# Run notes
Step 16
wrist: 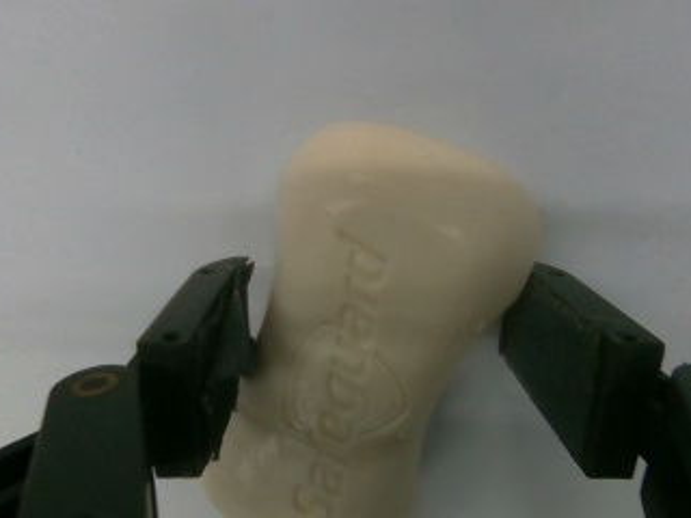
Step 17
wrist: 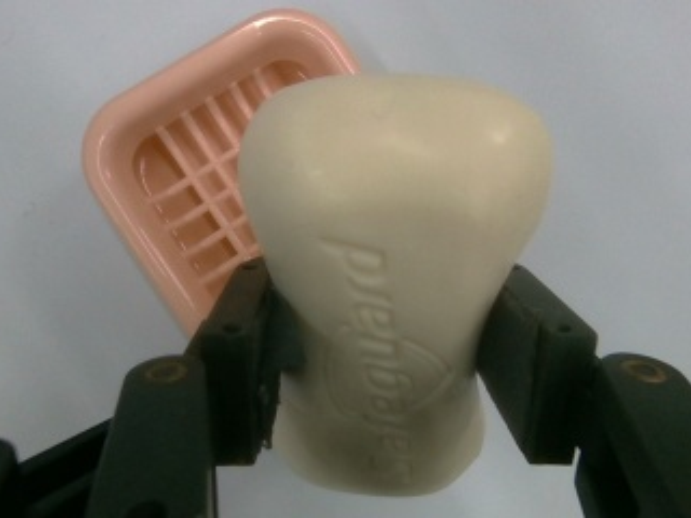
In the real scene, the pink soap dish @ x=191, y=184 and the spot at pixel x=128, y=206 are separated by 0.8 in, point to point.
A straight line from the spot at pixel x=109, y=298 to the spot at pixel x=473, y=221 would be 5.2 in long.
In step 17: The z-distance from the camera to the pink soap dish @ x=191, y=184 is 5.5 in.
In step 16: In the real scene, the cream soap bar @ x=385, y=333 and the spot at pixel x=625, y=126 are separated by 2.9 in, point to point.
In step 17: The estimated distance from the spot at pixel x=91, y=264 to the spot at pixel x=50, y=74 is 2.5 in.
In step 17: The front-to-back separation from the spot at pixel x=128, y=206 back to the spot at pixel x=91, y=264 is 1.1 in.
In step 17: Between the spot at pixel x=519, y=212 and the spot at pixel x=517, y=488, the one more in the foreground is the spot at pixel x=519, y=212.
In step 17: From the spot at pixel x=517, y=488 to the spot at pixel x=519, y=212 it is 6.0 in.
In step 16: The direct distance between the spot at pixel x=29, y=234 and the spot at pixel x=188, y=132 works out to 2.1 in.
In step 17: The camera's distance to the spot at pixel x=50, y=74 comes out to 5.9 in.
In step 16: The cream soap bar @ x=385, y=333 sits 2.9 in from the camera.
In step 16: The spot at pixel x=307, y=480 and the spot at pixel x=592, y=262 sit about 3.2 in from each other.
